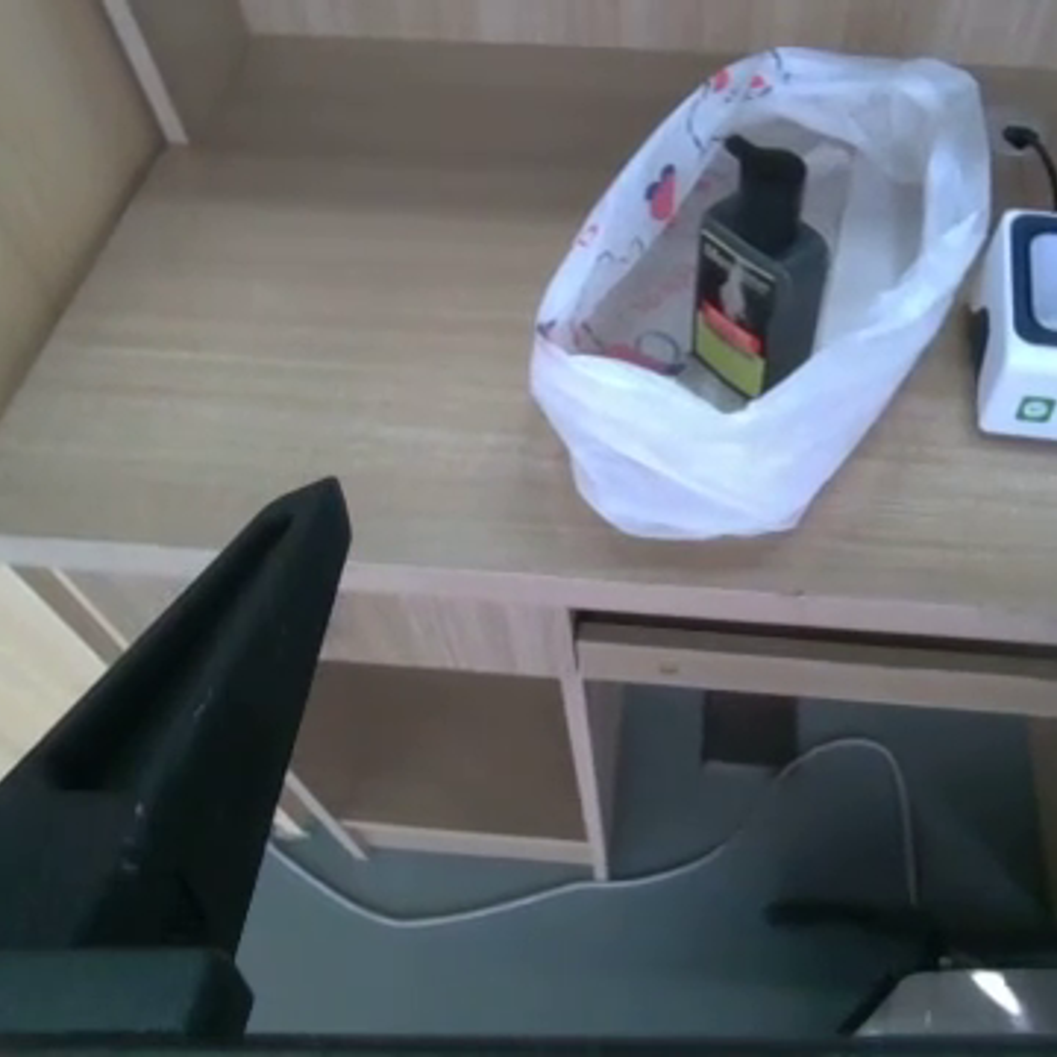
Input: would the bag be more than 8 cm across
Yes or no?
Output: yes
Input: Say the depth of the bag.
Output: 42.7 cm
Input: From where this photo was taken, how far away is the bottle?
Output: 45.3 cm
